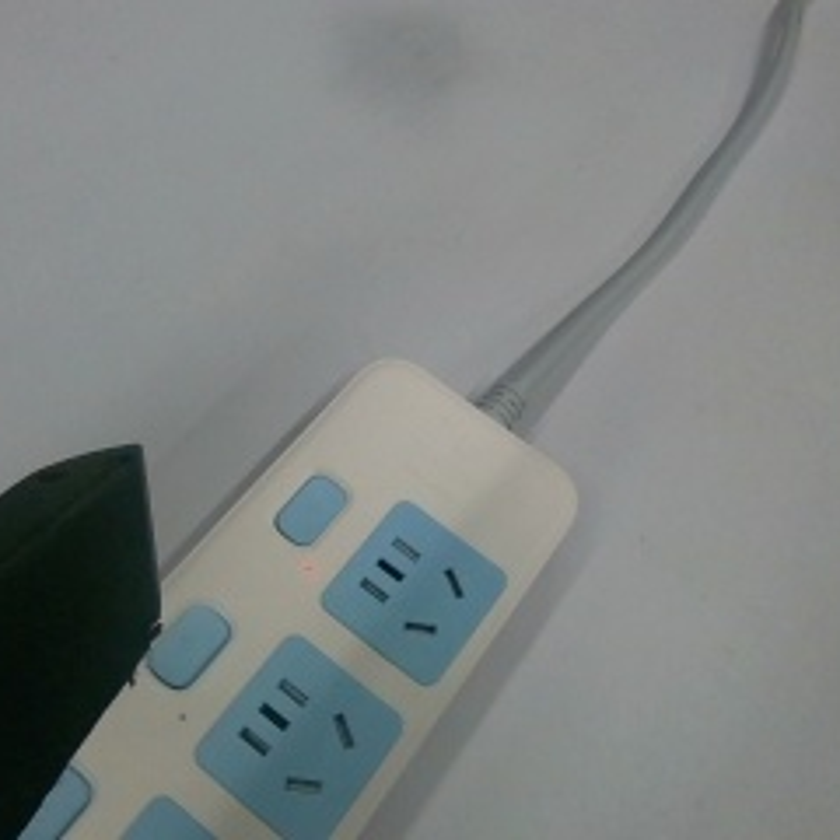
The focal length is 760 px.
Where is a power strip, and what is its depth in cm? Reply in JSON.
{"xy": [351, 586], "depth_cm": 18.4}
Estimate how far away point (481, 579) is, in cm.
18.8
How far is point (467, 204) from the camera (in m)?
0.273
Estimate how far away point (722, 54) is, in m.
0.322
